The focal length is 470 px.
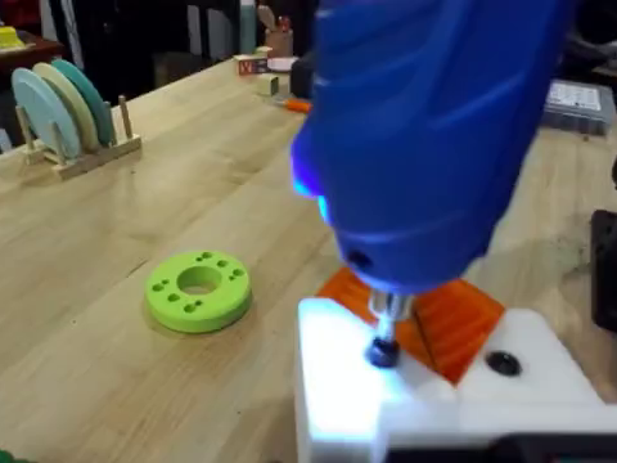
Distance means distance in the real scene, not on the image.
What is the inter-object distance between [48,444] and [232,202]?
0.311 metres

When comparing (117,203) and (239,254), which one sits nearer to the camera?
(239,254)

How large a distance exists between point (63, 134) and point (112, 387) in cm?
34.3

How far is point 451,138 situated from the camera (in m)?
0.103

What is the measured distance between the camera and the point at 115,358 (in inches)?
13.58

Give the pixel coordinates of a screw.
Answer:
(382, 353)

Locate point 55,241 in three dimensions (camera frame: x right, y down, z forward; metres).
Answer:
(-0.255, 0.010, 0.457)

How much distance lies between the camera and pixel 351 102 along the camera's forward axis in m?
0.109

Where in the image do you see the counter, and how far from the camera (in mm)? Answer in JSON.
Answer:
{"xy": [25, 309], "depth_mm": 379}

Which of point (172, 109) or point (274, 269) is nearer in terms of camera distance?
point (274, 269)

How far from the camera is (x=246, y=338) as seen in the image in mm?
370

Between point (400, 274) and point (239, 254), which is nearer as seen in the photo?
point (400, 274)

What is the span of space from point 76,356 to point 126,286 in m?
0.082

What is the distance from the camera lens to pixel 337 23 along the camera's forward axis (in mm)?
105

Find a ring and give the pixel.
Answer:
(198, 290)

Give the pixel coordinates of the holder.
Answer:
(436, 394)

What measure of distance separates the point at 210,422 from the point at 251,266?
0.166 metres

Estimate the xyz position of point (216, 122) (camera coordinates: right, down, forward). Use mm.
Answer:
(-144, -170, 727)

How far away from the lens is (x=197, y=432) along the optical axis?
0.302 metres

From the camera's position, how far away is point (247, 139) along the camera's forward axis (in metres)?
0.683

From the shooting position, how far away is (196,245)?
0.467 meters
